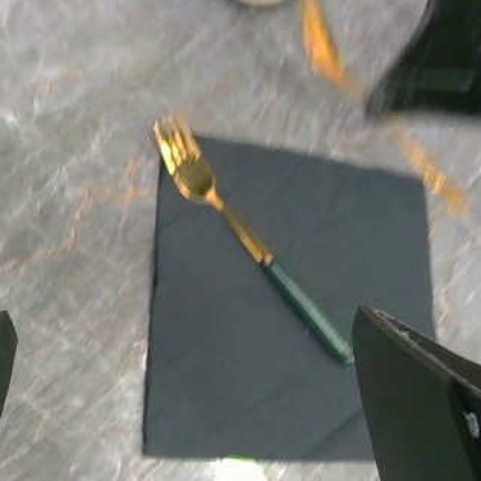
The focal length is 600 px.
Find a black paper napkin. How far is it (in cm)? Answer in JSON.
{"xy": [286, 326], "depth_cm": 36.9}
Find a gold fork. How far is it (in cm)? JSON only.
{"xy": [248, 239], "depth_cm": 37.2}
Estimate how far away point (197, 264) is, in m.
0.360
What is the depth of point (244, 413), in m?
0.347
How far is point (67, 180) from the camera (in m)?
0.349
